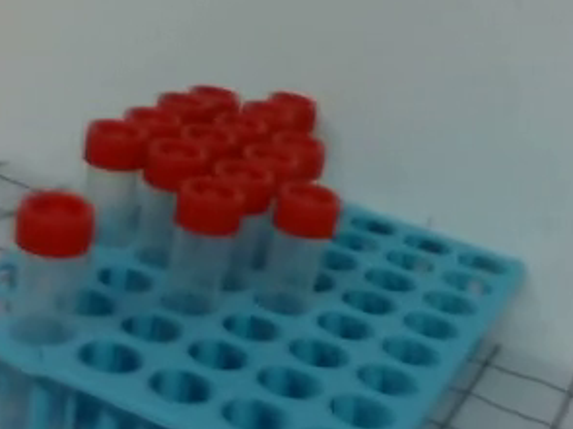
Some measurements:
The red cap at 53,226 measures 29 mm across.
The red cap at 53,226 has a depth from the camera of 449 mm.
